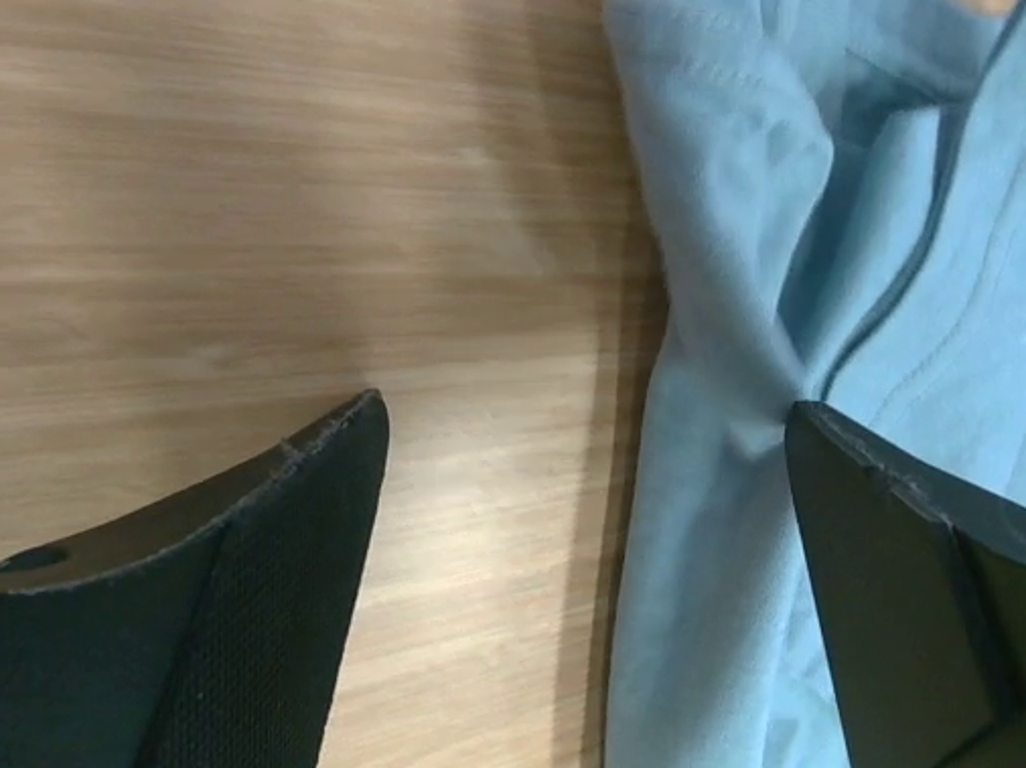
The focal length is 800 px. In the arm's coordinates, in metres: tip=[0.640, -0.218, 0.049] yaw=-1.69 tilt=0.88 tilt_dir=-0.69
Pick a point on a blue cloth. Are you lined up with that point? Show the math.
Blue cloth: at (921, 201)
Going straight down, the gripper lands at: (529, 377)
Gap right in the picture: about 0.081 m
Gap up in the picture: about 0.037 m
Picture right, in the arm's axes = (cos(yaw), sin(yaw)) = (cos(-1.69), sin(-1.69)) = (-0.119, -0.993)
Picture up, in the arm's axes = (-sin(yaw), cos(yaw)) = (0.993, -0.119)
Move = gap right * picture right + gap up * picture up = 0.081 * (-0.119, -0.993) + 0.037 * (0.993, -0.119) = (0.027, -0.085) m
New position = tip + move = (0.640, -0.218) + (0.027, -0.085) = (0.667, -0.303) m
Length of the move = sqrt(0.027^2 + (-0.085)^2) = 0.089 m
Lined up (within 0.02 m)? 0.089 >= 0.02, so no
